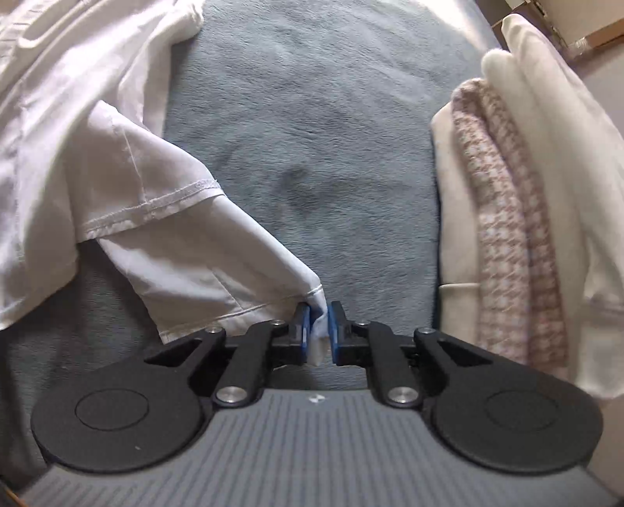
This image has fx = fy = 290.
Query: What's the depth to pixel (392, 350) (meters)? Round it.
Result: about 0.08m
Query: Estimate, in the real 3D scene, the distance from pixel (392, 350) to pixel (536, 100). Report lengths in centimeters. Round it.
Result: about 20cm
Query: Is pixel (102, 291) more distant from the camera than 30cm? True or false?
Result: false
